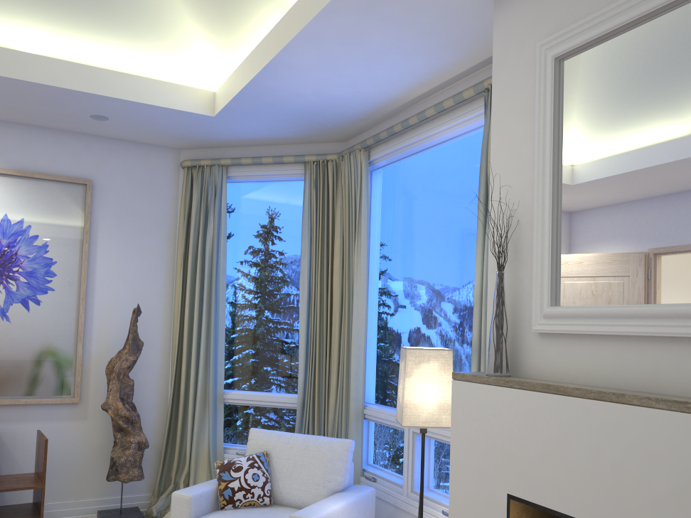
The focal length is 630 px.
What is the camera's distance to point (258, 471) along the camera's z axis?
10.4 ft

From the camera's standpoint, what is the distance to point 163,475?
13.8ft

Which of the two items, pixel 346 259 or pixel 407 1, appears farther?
pixel 346 259

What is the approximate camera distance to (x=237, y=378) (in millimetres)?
4286

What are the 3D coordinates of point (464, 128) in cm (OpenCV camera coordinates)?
(59, -64, 314)

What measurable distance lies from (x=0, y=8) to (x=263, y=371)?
2549 millimetres

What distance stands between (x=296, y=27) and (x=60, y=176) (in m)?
2.20

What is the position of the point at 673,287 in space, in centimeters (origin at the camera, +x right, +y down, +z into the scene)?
(83, 7, 159)

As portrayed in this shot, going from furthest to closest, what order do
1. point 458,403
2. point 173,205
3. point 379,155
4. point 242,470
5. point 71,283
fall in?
point 173,205, point 71,283, point 379,155, point 242,470, point 458,403

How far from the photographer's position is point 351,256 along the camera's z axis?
3.89 metres

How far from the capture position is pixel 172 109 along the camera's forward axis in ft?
12.1

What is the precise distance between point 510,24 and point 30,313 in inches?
130

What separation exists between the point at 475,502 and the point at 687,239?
1057 millimetres

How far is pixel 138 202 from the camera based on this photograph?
4.35 metres

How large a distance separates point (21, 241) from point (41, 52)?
1.19 metres

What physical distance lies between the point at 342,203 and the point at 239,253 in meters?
0.86

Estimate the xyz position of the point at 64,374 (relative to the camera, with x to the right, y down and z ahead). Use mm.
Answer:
(-1811, 742, 4022)

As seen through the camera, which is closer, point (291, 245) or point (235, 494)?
point (235, 494)

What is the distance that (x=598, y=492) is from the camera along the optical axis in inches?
63.8

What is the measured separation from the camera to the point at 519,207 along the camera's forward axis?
2.13 meters

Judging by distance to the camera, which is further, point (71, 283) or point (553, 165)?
point (71, 283)

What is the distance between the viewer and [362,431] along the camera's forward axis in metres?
3.68

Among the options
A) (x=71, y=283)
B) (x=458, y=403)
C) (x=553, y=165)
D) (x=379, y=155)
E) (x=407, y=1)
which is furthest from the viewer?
(x=71, y=283)
